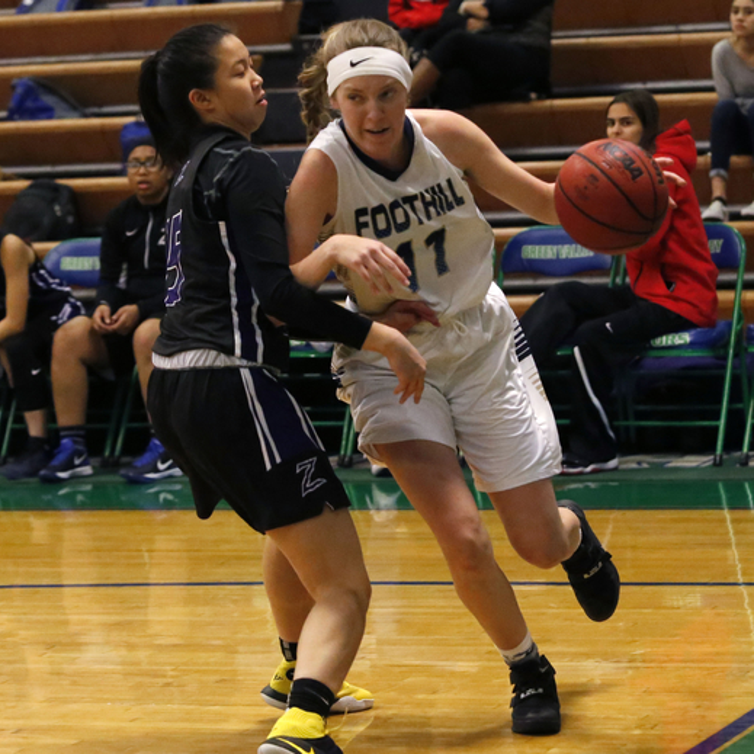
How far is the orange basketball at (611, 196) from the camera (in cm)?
533.7
